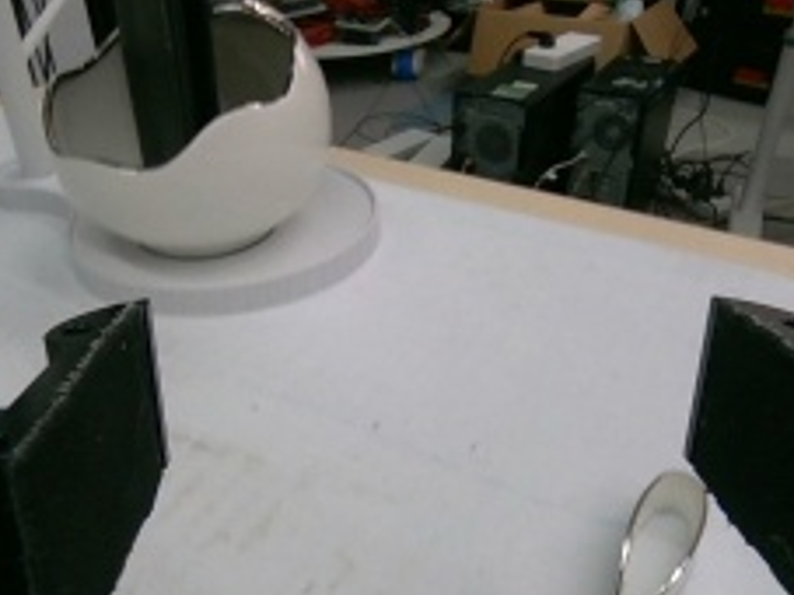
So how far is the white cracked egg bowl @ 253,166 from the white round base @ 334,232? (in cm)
7.3
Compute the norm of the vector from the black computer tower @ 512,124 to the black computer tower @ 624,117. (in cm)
25.5
